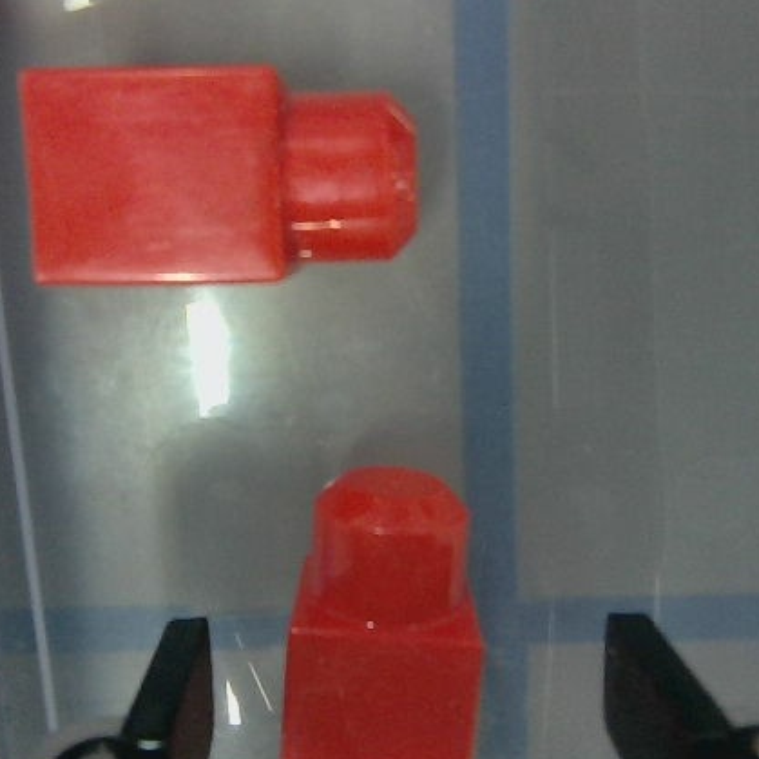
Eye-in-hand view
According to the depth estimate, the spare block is 0.12 m from the camera.
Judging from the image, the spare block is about 0.06 m long.
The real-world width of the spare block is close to 0.03 m.
